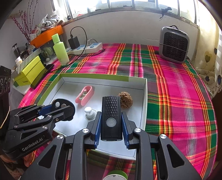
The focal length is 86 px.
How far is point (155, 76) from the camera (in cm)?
20.9
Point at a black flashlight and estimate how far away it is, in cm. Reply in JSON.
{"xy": [111, 116], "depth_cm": 10.8}
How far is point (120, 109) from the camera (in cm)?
11.4
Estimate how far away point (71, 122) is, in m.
0.16
